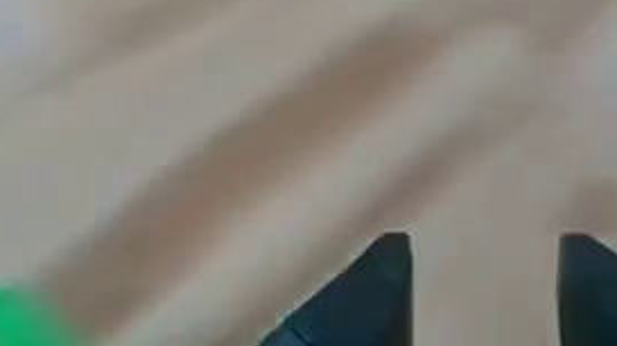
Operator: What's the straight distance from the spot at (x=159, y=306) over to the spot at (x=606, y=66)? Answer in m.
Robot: 0.266 meters.
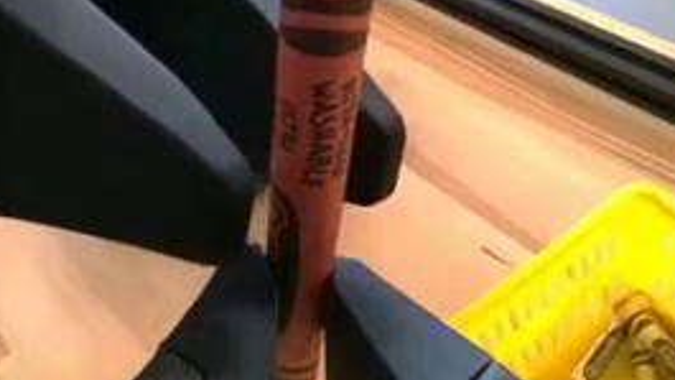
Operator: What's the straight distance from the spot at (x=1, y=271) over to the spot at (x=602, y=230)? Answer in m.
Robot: 0.312 meters.
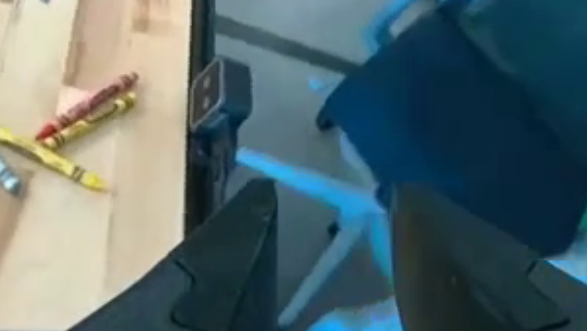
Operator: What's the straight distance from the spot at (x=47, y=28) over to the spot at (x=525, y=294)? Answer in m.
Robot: 0.448 meters.
